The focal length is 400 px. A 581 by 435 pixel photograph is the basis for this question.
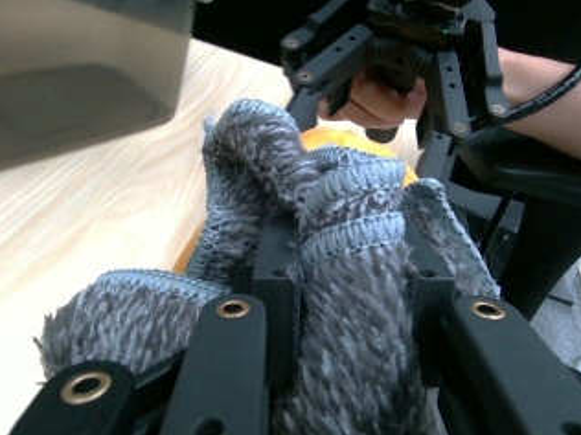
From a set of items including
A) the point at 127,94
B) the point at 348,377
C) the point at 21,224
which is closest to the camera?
the point at 348,377

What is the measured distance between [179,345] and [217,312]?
0.017 metres

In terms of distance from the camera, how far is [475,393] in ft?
0.200

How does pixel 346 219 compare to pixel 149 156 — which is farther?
pixel 149 156

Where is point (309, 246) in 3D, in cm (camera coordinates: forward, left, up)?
(8.2, -0.4, -0.6)

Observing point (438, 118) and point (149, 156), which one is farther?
point (149, 156)

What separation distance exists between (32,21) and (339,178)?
0.229 meters

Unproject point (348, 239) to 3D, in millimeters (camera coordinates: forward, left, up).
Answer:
(78, -11, -4)

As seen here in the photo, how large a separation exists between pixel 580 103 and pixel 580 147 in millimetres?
51

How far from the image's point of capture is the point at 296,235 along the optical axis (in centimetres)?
9.1

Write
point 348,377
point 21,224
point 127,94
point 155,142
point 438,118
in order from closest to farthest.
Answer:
1. point 348,377
2. point 438,118
3. point 21,224
4. point 127,94
5. point 155,142

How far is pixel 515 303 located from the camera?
505 mm

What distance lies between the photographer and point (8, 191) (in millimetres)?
257

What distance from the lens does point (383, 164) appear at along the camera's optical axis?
8.6 centimetres

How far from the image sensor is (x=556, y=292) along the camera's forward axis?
1332 millimetres

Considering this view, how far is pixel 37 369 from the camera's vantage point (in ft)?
0.607

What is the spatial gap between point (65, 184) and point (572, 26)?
118.3cm

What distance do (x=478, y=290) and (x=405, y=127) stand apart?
40.1 centimetres

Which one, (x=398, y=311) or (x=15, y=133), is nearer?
(x=398, y=311)

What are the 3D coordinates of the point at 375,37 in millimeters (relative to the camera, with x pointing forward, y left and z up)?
(205, -44, 93)

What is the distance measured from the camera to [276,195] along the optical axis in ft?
0.328

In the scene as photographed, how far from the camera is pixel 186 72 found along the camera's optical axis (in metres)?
0.435

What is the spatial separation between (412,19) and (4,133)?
25.3 cm
